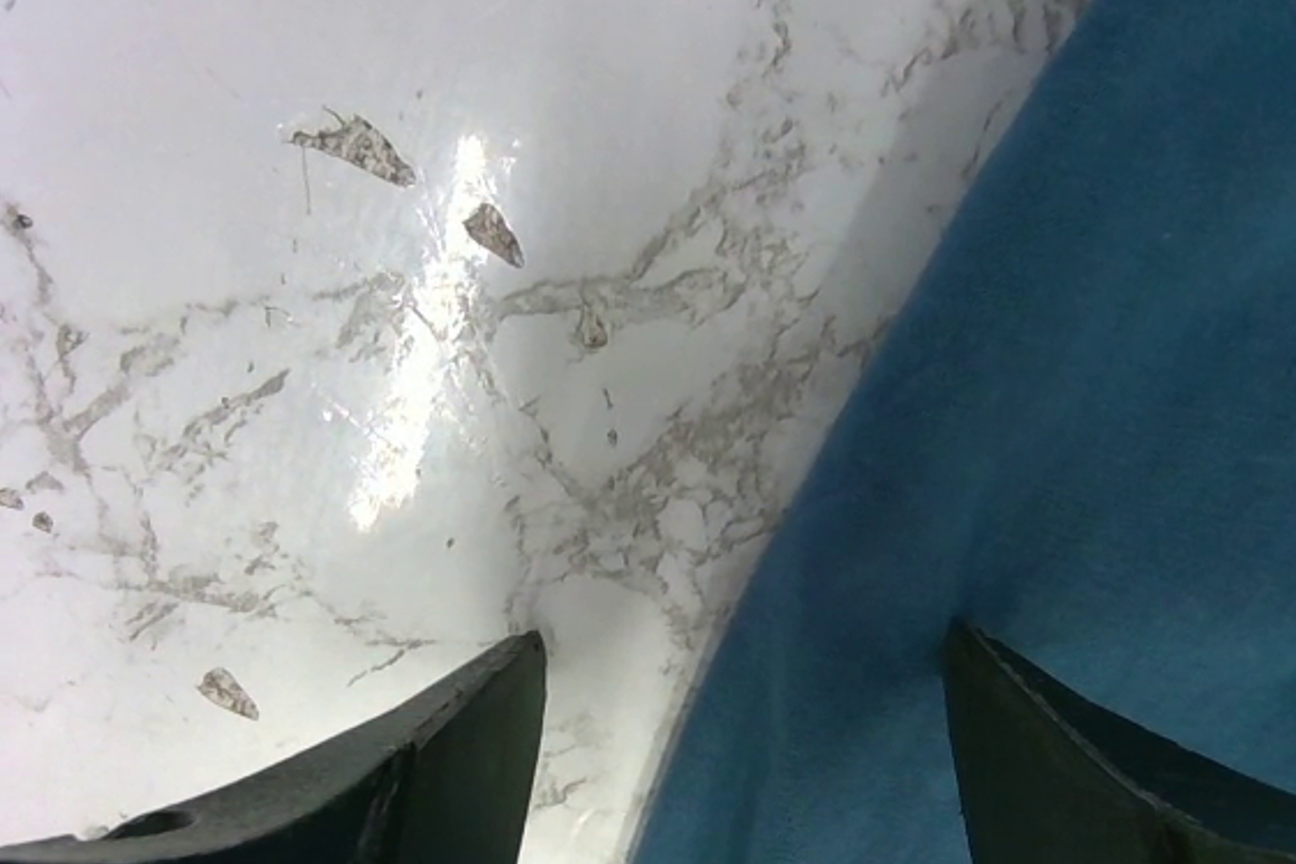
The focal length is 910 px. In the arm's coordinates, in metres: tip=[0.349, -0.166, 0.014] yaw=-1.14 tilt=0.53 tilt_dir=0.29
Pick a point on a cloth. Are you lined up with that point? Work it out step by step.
Cloth: at (1156, 437)
Spot straight below the gripper: (738, 642)
Gap right in the image: about 0.066 m
Gap up in the image: about 0.034 m
Image right, in the arm's axes = (cos(yaw), sin(yaw)) = (cos(-1.14), sin(-1.14)) = (0.418, -0.909)
Image up, in the arm's axes = (-sin(yaw), cos(yaw)) = (0.909, 0.418)
Move = gap right * image right + gap up * image up = 0.066 * (0.418, -0.909) + 0.034 * (0.909, 0.418) = (0.058, -0.046) m
Target = tip + move = (0.349, -0.166) + (0.058, -0.046) = (0.407, -0.212) m
Distance to move = sqrt(0.058^2 + (-0.046)^2) = 0.074 m
Lined up (within 0.02 m)? 0.074 >= 0.02, so no
